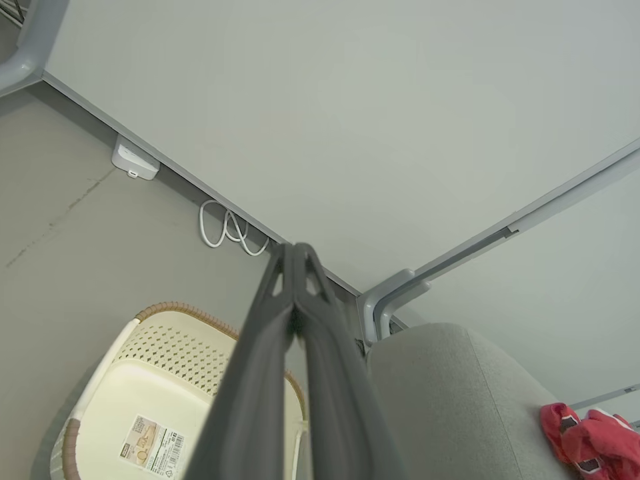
<question>How far do you reckon the spot at pixel (458,269) is from the spot at pixel (312,31) (mm)?</question>
<answer>698</answer>
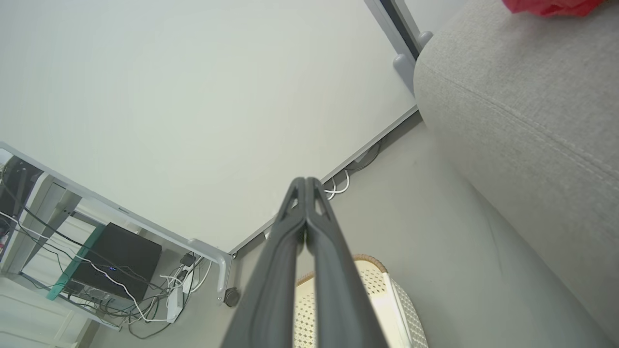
<question>How far do you reckon the spot at pixel (408,157) is from the spot at pixel (144,323) (mm)?</question>
<answer>1711</answer>
